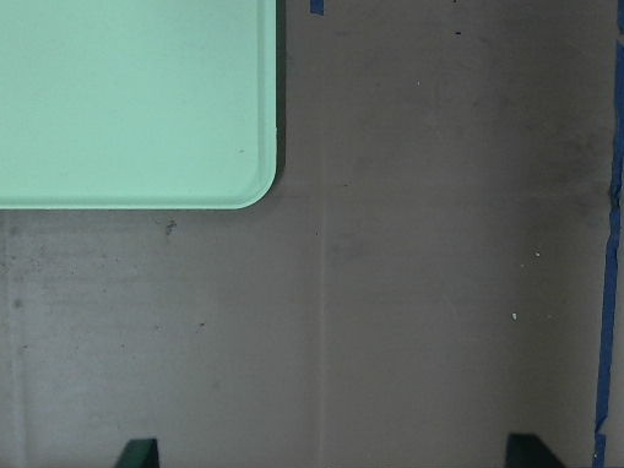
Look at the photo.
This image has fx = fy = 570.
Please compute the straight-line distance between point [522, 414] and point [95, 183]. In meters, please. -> 0.388 meters
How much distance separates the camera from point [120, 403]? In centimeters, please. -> 45.1 centimeters
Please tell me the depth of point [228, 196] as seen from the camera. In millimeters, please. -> 439 millimeters
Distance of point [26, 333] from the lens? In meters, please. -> 0.442 meters
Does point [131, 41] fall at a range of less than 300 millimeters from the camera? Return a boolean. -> false
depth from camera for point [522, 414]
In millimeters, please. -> 467 millimeters
